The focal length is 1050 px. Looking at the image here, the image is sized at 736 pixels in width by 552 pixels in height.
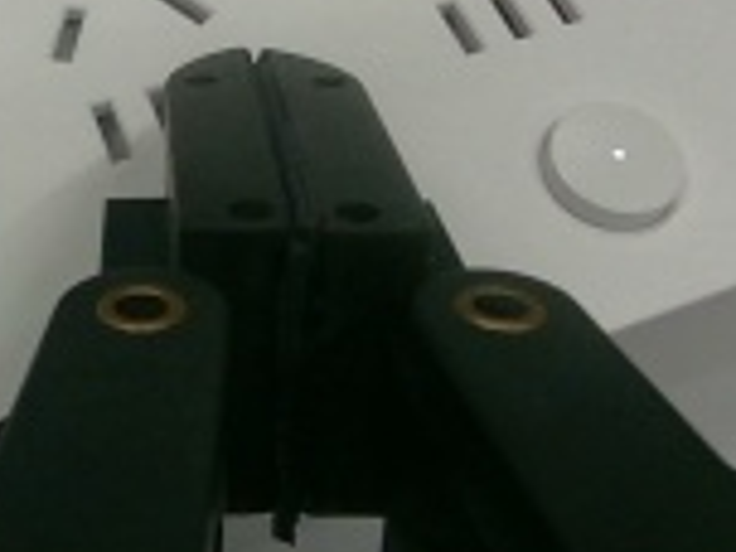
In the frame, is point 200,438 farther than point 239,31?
No

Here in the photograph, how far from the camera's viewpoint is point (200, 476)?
0.203 feet

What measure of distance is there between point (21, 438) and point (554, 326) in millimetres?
38

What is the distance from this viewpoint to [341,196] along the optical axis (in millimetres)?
85

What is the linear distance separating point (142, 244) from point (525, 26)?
6.0 cm

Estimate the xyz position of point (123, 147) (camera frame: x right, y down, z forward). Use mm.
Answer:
(-26, -14, 110)

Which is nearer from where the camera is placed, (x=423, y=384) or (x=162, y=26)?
(x=423, y=384)

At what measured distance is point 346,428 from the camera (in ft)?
0.28

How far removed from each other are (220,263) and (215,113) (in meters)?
0.02

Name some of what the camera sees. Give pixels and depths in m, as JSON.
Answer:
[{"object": "power strip", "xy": [414, 75], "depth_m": 0.121}]

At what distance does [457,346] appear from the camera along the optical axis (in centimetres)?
7.6

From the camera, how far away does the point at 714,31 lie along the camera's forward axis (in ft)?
0.43

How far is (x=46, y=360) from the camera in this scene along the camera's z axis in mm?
69

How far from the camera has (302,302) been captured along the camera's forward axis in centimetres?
8.3

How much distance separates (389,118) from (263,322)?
0.136 ft

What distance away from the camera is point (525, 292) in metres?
0.08

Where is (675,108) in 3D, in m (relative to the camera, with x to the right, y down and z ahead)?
(0.034, -0.019, 0.124)

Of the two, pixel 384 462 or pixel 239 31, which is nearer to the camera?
pixel 384 462
